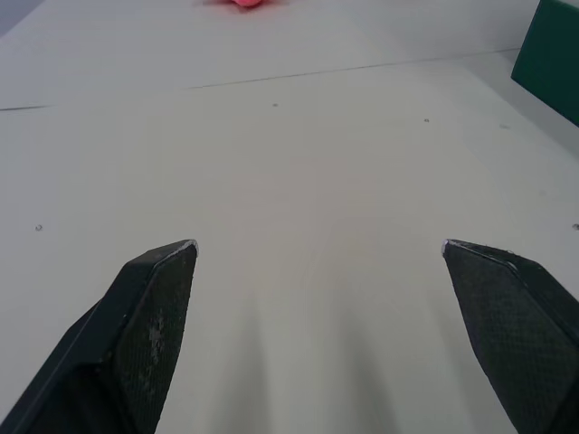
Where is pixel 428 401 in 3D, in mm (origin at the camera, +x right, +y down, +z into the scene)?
(46, 62, 118)

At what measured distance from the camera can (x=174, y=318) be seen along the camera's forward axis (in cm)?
8.1

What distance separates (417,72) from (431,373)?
0.817 feet

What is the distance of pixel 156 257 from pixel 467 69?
0.997 feet

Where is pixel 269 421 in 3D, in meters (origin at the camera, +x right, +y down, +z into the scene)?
(-0.007, 0.069, 0.119)

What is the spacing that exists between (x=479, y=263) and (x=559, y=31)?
0.236 metres

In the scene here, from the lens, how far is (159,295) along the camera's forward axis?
7.3cm

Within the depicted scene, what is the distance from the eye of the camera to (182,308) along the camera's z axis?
0.291ft

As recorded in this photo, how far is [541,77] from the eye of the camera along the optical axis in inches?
9.65

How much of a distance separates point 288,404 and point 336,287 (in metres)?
0.050

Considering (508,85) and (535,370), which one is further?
(508,85)

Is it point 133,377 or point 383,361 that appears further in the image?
point 383,361

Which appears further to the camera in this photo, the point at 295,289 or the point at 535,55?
the point at 535,55

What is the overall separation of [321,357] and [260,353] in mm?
23

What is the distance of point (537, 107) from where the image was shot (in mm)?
244

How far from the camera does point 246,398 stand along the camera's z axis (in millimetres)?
124

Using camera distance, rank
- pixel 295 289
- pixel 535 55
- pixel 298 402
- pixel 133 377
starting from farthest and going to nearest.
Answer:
pixel 535 55 > pixel 295 289 > pixel 298 402 > pixel 133 377

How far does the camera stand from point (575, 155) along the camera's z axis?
20.4 centimetres

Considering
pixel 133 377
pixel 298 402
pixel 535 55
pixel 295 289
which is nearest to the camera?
pixel 133 377

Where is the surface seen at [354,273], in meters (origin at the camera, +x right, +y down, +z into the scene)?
(0.029, 0.025, 0.157)

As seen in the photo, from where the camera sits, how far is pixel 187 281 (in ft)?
0.308

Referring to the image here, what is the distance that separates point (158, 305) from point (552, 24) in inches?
11.51

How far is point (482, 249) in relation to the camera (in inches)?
3.25
